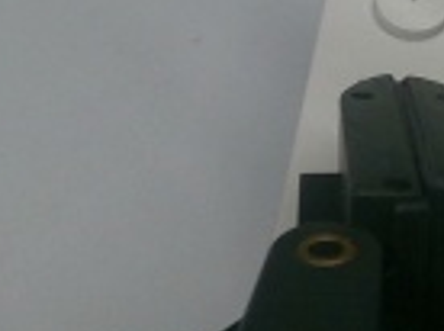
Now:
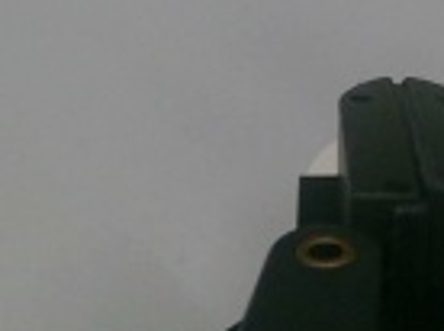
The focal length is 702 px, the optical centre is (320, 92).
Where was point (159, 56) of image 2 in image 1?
out of view
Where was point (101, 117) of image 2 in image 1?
out of view
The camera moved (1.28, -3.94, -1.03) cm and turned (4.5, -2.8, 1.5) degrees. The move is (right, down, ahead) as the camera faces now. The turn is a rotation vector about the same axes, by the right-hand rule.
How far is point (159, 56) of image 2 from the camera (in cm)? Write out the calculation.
Match in image 1: out of view, so can't triangulate
Depth ≈ 21.0 cm
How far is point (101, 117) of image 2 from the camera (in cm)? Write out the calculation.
Match in image 1: out of view, so can't triangulate
Depth ≈ 19.8 cm
